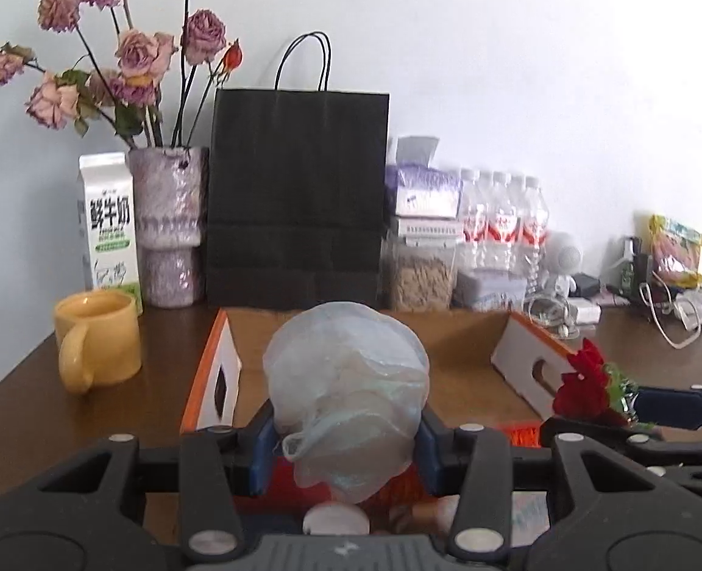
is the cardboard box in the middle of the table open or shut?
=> open
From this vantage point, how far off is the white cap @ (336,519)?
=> 258 millimetres
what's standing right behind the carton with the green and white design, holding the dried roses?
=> a patterned vase
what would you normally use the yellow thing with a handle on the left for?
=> drinking hot drinks
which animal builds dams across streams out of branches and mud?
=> beavers build dams out of branches and mud.
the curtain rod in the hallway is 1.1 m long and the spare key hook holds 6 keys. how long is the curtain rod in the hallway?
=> the curtain rod in the hallway is 1.1 m long.
